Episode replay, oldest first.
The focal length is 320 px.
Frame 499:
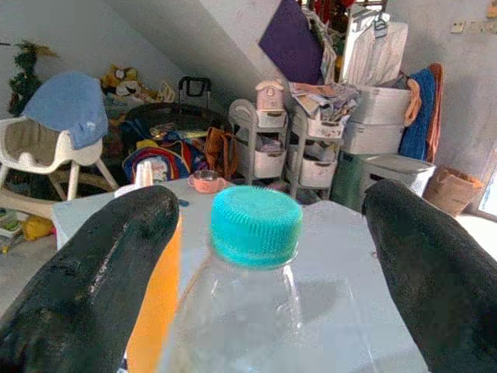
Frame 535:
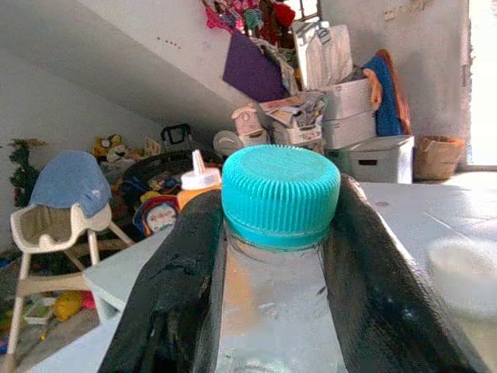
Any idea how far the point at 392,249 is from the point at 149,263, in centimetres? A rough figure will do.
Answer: Approximately 5 centimetres
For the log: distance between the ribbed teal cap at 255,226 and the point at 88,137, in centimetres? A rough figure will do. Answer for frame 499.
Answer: Approximately 136 centimetres
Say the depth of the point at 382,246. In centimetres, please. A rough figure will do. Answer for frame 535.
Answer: Approximately 6 centimetres
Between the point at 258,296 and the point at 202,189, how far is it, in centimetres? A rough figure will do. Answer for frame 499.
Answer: Approximately 116 centimetres
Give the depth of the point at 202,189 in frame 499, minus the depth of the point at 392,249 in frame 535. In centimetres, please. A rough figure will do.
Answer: 119 centimetres
